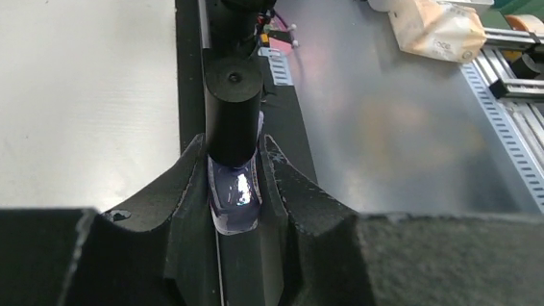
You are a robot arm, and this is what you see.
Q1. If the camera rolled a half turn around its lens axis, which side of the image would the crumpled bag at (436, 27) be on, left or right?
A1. left

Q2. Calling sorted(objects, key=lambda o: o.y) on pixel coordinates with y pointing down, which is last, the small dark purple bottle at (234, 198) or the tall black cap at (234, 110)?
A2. the small dark purple bottle

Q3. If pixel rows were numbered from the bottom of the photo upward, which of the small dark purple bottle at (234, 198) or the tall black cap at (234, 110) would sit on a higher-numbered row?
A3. the tall black cap

